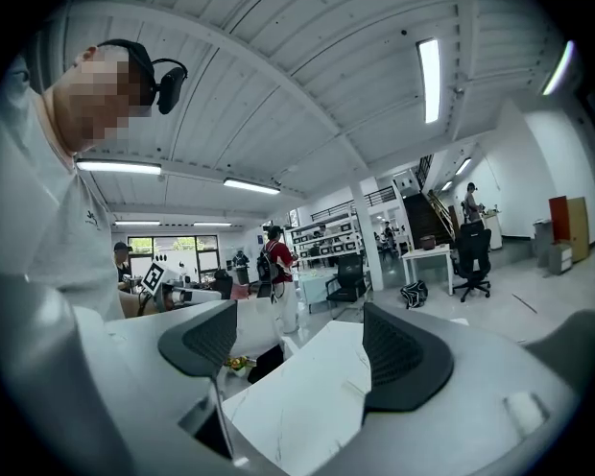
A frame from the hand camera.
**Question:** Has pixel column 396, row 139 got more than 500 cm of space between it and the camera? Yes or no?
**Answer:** no

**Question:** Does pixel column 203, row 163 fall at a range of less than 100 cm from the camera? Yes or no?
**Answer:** no

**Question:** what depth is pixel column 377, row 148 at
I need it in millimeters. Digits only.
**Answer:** 2393

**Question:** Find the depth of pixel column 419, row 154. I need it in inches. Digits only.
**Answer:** 88.8

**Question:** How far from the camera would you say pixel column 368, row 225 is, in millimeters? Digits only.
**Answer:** 3141

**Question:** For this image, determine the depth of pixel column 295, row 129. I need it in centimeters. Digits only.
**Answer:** 176.8

